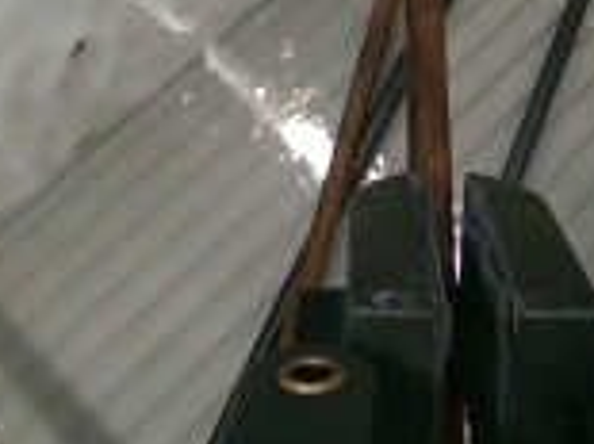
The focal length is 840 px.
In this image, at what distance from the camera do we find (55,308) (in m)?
0.221

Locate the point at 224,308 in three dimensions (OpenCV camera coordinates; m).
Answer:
(-0.018, 0.021, 0.213)

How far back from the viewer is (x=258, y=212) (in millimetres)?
222

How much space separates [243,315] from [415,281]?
0.457ft

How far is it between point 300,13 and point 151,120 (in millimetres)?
53

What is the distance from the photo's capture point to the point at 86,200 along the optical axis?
231 millimetres

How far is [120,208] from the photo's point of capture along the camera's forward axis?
0.748ft

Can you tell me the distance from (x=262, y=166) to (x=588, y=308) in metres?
0.162

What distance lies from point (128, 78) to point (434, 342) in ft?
0.574

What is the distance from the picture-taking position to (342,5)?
241 millimetres

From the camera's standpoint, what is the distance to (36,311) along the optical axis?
8.71 inches

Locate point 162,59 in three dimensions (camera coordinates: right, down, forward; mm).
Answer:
(-37, -45, 233)

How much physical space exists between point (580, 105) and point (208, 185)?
0.103 m

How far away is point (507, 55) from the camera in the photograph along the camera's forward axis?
0.748 ft

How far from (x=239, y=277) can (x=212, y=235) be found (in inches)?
0.55

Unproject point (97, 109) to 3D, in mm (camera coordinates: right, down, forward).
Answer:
(-53, -31, 228)

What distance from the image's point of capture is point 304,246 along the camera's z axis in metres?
0.216

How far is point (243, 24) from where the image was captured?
0.244 m
